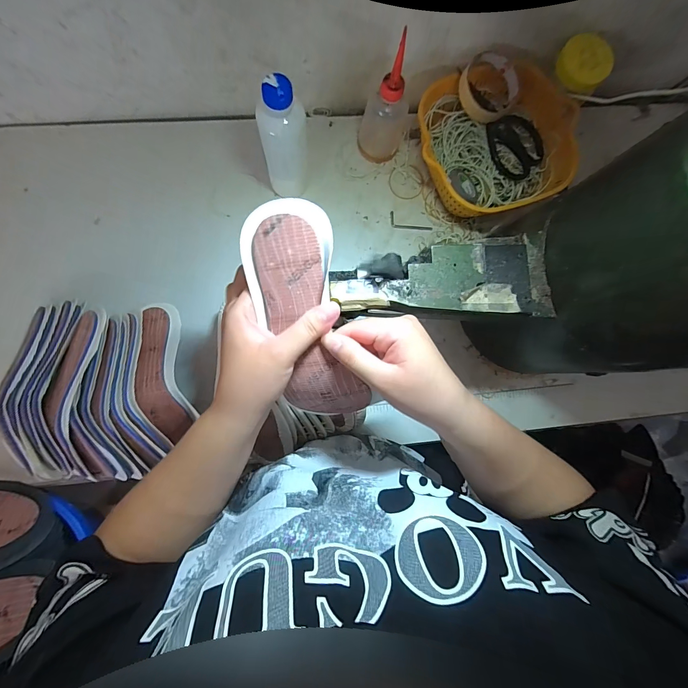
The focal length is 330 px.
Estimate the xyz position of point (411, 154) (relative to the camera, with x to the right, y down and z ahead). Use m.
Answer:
(0.106, -0.298, 0.510)

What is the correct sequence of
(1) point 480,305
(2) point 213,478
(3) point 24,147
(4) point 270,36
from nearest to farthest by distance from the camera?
1. (2) point 213,478
2. (1) point 480,305
3. (4) point 270,36
4. (3) point 24,147

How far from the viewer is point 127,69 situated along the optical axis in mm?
410

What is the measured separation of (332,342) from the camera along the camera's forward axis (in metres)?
0.266

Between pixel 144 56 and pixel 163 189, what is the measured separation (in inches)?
6.11

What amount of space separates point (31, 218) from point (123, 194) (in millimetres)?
127

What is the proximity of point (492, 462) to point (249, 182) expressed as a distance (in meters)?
0.499

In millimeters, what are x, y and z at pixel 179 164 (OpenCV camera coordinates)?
(-247, -271, 490)

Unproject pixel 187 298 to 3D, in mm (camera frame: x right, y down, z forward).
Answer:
(-243, -71, 504)

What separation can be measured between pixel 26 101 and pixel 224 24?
0.939ft

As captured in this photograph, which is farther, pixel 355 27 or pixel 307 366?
pixel 355 27

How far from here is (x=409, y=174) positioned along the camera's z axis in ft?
1.676

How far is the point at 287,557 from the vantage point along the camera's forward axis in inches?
8.63

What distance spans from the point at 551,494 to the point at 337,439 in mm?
235

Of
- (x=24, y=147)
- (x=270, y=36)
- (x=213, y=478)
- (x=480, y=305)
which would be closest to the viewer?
(x=213, y=478)

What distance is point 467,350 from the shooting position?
505 mm

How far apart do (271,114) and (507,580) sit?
45.6 centimetres

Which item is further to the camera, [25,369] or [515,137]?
[515,137]

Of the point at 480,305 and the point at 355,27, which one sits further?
the point at 355,27

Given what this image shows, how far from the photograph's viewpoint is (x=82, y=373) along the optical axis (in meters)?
0.407

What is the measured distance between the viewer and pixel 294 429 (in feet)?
1.322

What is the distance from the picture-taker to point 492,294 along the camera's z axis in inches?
12.66

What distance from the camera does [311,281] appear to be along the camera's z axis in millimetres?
260
